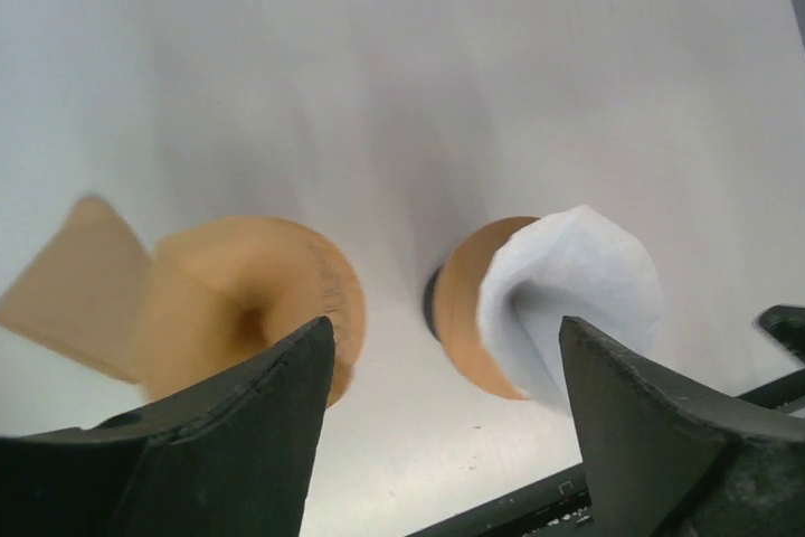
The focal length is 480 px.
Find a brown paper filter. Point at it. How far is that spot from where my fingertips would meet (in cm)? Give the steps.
Where the fingertips would meet: at (446, 327), depth ~ 14.9 cm
Brown paper filter: at (68, 304), depth ~ 37.4 cm
Ahead = object depth - fingertip depth = 37.4 - 14.9 = 22.5 cm
Right of the fingertips ~ -29.9 cm
Down from the fingertips ~ 0.9 cm
Distance = sqrt(ahead**2 + right**2 + down**2) = sqrt(22.5**2 + (-29.9)**2 + 0.9**2) = 37.4 cm
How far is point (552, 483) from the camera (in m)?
0.465
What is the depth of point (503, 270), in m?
0.248
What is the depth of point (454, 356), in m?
0.299
